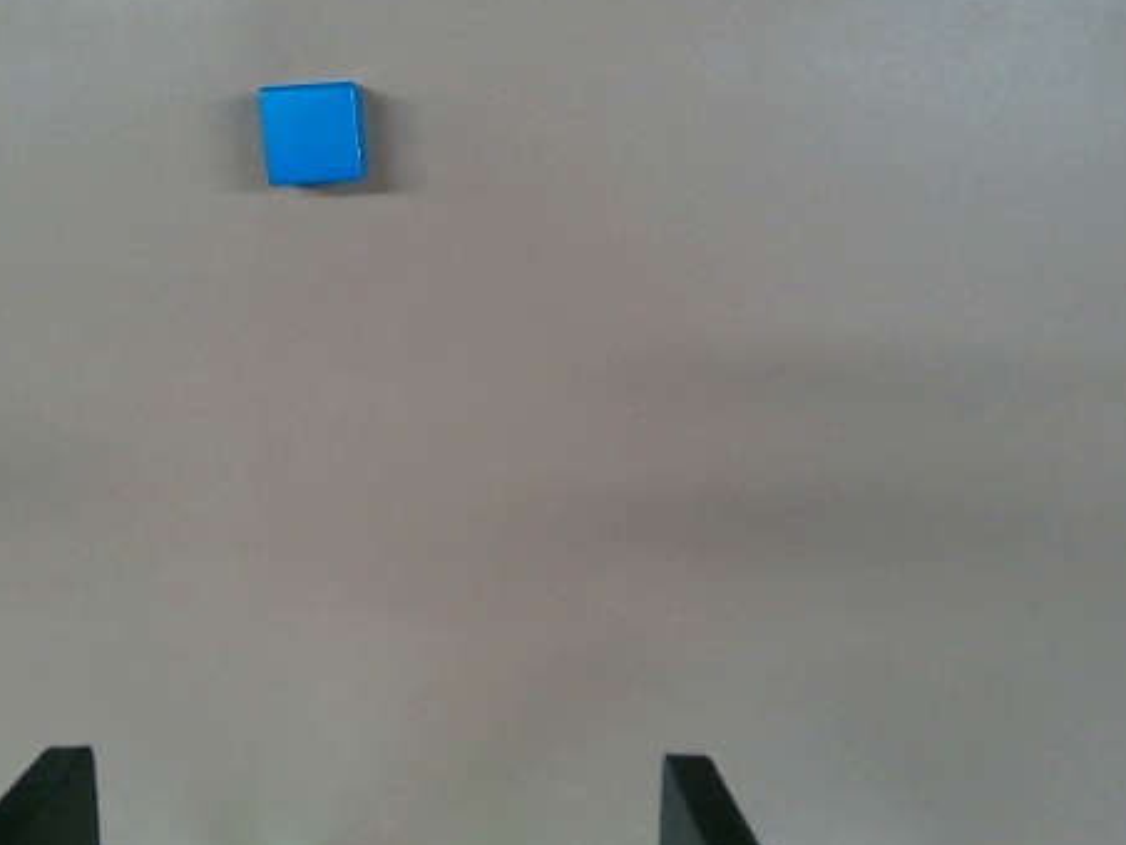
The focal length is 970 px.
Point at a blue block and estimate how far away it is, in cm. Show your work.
Position in the image: (311, 123)
Opposite edges: (309, 86), (317, 185)
Size in pixels = √((317 − 309)² + (185 − 86)²) = 99 px
Actual size ≈ 5.0 cm
Depth = focal length × actual size / size in pixels = 970 × 5.0 / 99 = 49.0 cm
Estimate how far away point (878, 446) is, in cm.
61.3
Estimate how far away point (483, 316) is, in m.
0.58
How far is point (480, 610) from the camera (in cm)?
64.5
